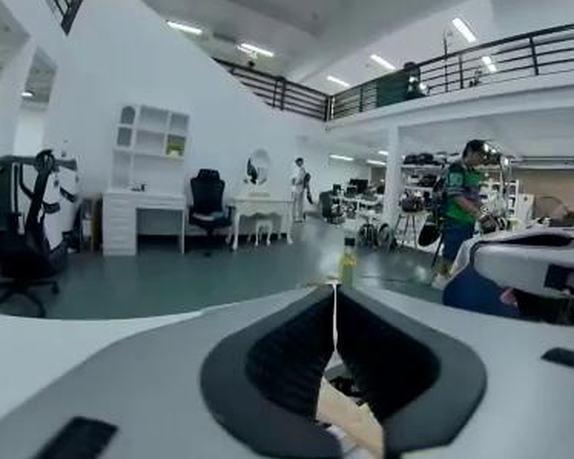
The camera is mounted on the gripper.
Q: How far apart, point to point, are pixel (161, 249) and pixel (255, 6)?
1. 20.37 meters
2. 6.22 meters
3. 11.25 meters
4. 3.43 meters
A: 2. 6.22 meters
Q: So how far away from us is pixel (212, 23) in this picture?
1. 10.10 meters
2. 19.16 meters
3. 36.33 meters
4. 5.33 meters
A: 4. 5.33 meters
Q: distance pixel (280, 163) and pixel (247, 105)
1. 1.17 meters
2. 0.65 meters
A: 1. 1.17 meters
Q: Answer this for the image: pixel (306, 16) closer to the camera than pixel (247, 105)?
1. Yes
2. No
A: 2. No
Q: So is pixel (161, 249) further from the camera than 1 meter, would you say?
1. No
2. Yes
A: 2. Yes
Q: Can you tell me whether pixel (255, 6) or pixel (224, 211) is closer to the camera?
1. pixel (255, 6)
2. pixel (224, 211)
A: 2. pixel (224, 211)
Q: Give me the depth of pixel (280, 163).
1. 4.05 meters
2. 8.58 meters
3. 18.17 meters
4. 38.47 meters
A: 1. 4.05 meters
